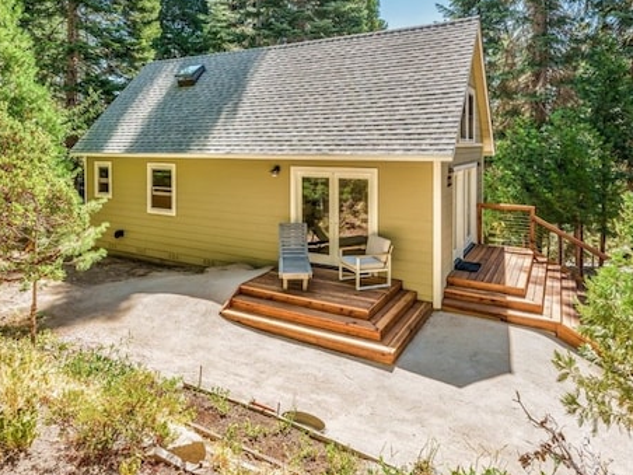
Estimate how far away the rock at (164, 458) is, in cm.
342.0
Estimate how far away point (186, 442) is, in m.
3.559
